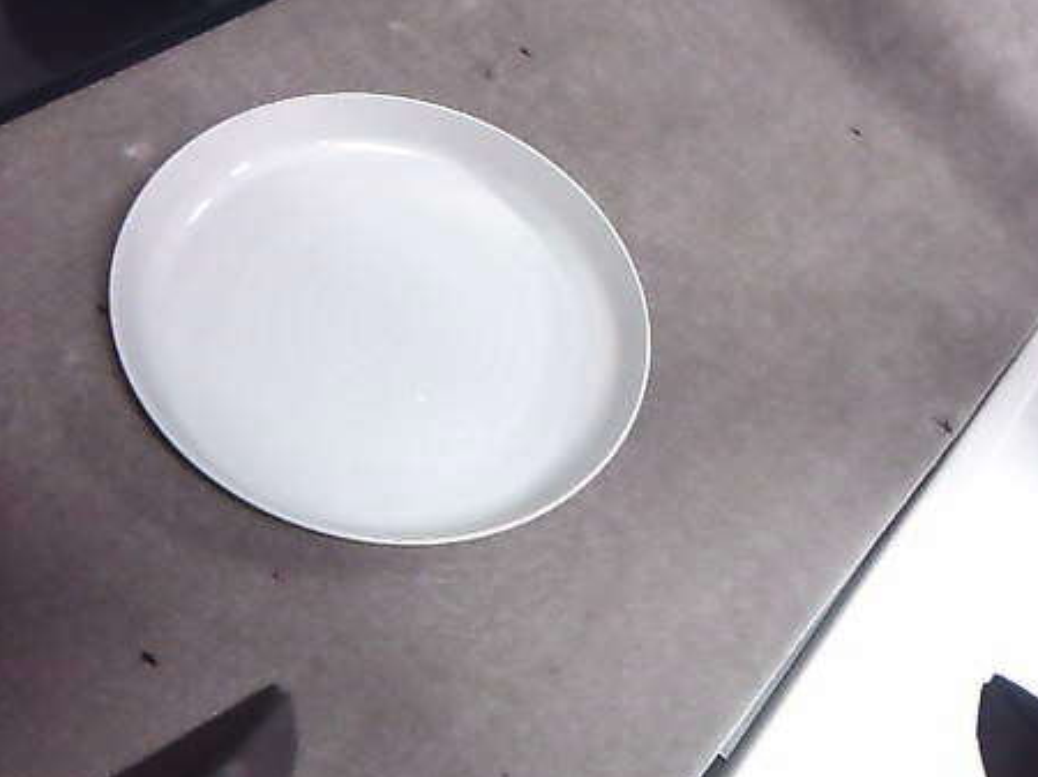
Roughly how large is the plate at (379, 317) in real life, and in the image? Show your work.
Real size ~ 18.7 cm
Edges: (111, 319), (647, 319)
Size in pixels = 647 - 111 = 536 px
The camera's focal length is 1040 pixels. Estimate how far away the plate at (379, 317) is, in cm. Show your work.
Distance = focal length * real size / size in pixels = 1040 * 18.7 / 536 = 36.3 cm
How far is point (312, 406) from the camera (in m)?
0.363
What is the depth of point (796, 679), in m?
0.388
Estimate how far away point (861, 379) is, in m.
0.453
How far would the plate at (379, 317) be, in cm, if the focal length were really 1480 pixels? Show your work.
Distance = focal length * real size / size in pixels = 1480 * 18.7 / 536 = 51.6 cm
